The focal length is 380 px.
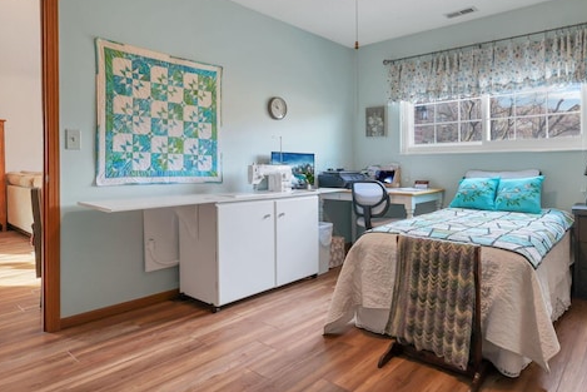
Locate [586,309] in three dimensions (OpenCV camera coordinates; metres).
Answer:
(2.12, 0.82, 2.59)

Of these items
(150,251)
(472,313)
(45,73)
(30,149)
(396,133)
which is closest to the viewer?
(472,313)

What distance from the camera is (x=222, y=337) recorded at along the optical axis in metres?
2.43

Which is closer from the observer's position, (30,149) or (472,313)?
(472,313)

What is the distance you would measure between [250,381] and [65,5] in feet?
8.36

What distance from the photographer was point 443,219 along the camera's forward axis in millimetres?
2722

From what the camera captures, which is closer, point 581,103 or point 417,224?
point 417,224

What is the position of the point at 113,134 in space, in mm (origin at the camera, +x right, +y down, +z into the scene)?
(-1261, -444, 2788)

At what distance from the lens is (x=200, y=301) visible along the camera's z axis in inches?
119

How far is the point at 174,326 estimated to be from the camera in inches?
104

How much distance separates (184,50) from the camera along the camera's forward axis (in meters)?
3.09

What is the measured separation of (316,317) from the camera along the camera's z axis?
267cm

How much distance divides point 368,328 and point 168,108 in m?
2.20

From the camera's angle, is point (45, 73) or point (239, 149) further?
point (239, 149)

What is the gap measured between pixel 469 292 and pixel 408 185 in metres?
2.61

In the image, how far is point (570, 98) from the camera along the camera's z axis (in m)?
3.14

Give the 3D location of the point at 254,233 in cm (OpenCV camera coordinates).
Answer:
(-29, 28, 297)

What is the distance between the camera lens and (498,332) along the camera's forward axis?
5.86 ft

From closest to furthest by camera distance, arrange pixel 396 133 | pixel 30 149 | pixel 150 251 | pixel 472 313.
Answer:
1. pixel 472 313
2. pixel 150 251
3. pixel 396 133
4. pixel 30 149

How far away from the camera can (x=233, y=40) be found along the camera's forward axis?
341 centimetres

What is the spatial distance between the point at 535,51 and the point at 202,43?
9.80 ft

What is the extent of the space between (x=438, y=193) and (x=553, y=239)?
1.71 m

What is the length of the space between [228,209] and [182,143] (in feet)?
2.52
